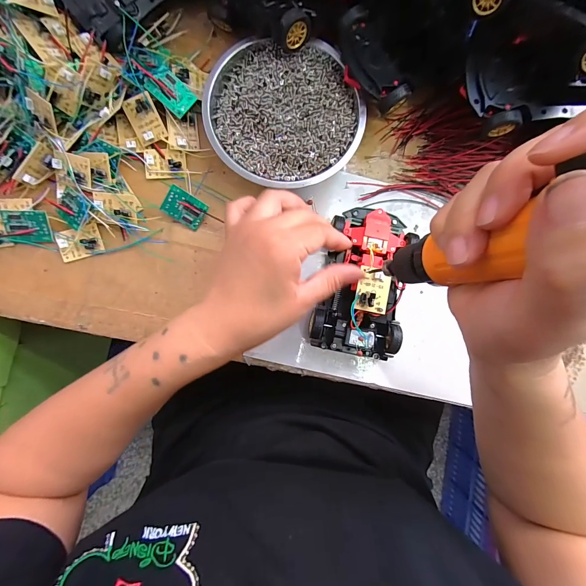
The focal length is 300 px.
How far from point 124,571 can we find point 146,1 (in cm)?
44.7

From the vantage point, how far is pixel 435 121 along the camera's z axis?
12.63 inches

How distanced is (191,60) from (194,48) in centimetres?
1.5

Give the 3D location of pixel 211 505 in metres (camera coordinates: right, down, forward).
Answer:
(-0.051, 0.132, 0.188)

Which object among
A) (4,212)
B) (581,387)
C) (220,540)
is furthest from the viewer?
(581,387)

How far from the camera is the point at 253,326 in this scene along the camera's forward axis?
20.3 centimetres

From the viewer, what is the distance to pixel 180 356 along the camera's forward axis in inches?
8.02

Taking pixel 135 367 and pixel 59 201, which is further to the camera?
pixel 59 201

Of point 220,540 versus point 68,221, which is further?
point 68,221

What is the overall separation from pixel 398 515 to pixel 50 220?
391 millimetres

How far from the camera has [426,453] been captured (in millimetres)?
442

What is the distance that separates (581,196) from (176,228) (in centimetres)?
30.3

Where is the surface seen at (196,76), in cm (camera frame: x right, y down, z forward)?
(-9.8, -21.9, 30.8)

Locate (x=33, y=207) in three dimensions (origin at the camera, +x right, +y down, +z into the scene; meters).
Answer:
(-0.254, -0.084, 0.297)

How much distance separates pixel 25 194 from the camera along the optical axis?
292mm

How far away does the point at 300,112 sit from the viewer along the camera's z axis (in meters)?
0.279

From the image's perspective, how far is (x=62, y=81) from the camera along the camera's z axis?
272mm

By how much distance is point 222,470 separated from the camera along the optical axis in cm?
21.3

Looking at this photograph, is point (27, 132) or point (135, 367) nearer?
point (135, 367)

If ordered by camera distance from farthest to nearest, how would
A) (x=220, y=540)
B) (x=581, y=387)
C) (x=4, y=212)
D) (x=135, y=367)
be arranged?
1. (x=581, y=387)
2. (x=4, y=212)
3. (x=135, y=367)
4. (x=220, y=540)

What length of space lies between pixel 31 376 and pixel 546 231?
1.915ft

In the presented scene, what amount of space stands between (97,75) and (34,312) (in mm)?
232

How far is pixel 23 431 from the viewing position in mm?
209
